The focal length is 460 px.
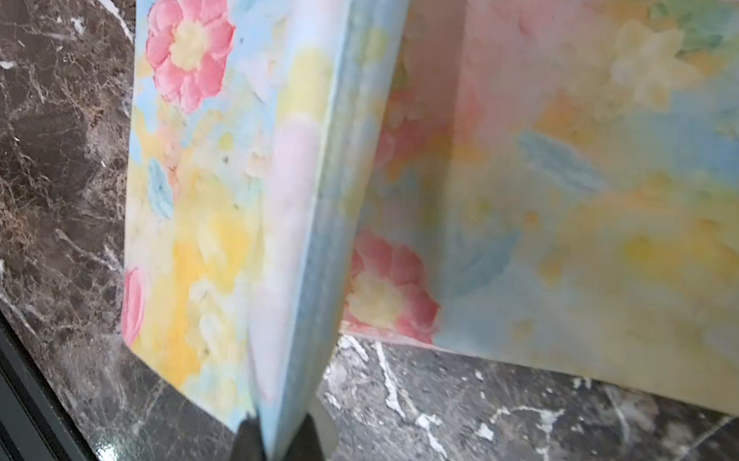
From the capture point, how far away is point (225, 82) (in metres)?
0.166

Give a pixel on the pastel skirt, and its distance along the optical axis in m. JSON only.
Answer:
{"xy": [618, 93], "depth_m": 0.152}

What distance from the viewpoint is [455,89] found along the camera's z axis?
0.160m

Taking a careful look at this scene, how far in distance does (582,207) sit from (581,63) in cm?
4.1

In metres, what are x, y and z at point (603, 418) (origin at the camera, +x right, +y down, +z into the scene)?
(0.071, 0.054, 0.170)

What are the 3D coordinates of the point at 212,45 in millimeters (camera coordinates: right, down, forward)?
(-62, -68, 167)

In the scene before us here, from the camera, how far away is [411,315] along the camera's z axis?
0.573ft

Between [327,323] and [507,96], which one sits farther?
[507,96]

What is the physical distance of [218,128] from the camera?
17.2 centimetres

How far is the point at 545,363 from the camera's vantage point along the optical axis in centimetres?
17.0

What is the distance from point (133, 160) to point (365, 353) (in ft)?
0.434

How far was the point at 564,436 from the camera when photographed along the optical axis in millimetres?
173

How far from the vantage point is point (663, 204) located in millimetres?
155

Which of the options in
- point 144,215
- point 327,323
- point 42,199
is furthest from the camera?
point 42,199

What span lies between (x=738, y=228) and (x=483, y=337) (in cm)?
7.5

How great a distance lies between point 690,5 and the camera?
0.146 m

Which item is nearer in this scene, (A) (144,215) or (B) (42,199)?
(A) (144,215)
